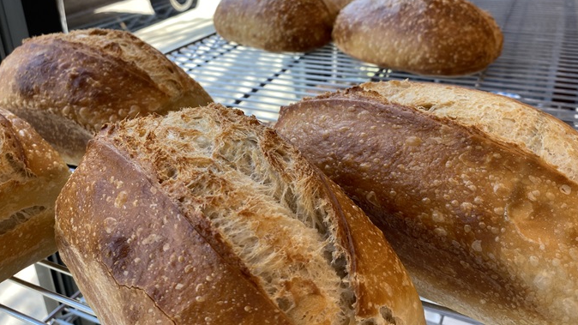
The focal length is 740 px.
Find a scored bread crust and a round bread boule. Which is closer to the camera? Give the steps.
Scored bread crust: at (87, 84), depth ≈ 73.7 cm
Round bread boule: at (418, 31), depth ≈ 92.8 cm
Comparison: 73.7 < 92.8
Closer to the camera: scored bread crust
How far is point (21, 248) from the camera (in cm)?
64.4
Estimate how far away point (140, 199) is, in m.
0.56
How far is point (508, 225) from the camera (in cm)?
58.4
